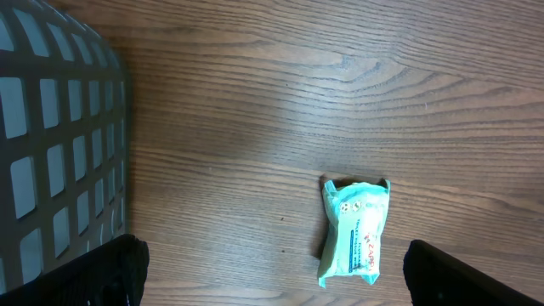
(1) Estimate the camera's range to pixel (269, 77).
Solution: 0.274 m
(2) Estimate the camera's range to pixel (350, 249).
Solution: 0.294 m
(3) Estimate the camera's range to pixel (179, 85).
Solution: 0.272 m
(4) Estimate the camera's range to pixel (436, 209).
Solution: 0.320 m
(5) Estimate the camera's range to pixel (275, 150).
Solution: 0.293 m
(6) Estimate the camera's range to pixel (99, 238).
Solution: 0.208 m
